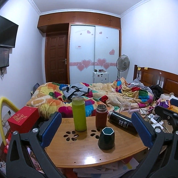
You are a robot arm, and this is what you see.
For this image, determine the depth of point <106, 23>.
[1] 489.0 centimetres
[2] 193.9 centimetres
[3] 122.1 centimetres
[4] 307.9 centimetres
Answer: 2
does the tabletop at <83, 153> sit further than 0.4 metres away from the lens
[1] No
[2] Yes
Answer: 1
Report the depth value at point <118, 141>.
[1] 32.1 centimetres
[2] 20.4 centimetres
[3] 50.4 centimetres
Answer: 1
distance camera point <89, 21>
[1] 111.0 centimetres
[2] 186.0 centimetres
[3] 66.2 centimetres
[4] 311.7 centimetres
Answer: 2
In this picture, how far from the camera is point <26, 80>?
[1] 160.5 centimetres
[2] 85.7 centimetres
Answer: 1
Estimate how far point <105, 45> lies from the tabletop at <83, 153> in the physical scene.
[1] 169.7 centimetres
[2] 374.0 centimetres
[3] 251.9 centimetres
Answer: 3
